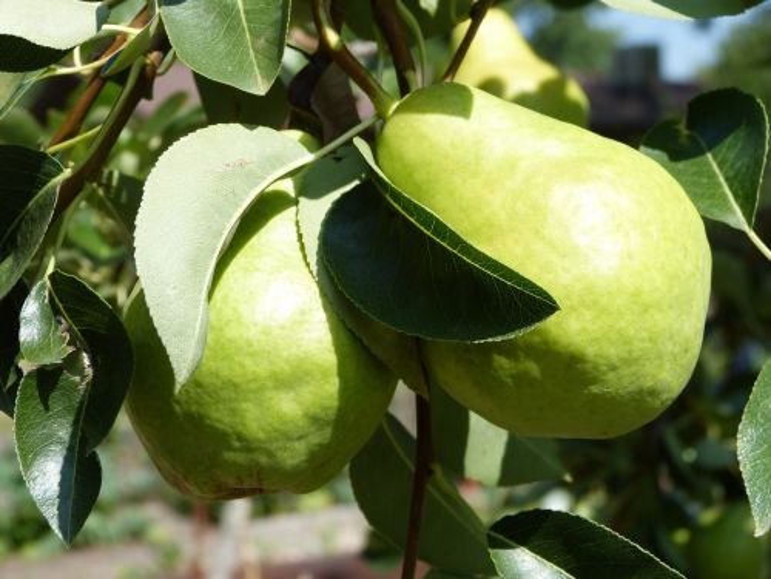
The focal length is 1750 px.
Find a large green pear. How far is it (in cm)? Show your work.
Pixel: (568, 253)
Edge pixels: (447, 84), (654, 414)
Apparent size = √((654 - 447)² + (414 - 84)²) = 390 px
True size ≈ 9.3 cm
Distance from the camera = focal length · true size / apparent size = 1750 · 9.3 / 390 = 41.7 cm
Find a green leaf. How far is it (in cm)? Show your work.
Pixel: (70, 403)
Edge pixels: (57, 533), (82, 283)
Apparent size = √((82 - 57)² + (533 - 283)²) = 251 px
True size ≈ 6.1 cm
Distance from the camera = focal length · true size / apparent size = 1750 · 6.1 / 251 = 42.5 cm
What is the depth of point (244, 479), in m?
0.44
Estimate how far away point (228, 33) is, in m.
0.42
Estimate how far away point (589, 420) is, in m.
0.42
